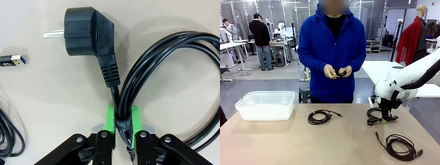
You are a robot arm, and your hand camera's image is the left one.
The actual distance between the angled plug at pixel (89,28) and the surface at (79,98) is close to eight centimetres.
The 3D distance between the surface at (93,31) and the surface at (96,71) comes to five centimetres.
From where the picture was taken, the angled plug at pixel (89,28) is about ten centimetres away.
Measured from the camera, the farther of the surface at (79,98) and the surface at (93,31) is the surface at (79,98).
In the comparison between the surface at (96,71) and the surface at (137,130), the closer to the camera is the surface at (137,130).
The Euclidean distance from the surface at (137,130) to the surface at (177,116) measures eight centimetres.
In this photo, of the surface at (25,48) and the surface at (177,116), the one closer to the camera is the surface at (25,48).
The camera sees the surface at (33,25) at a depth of twelve centimetres.
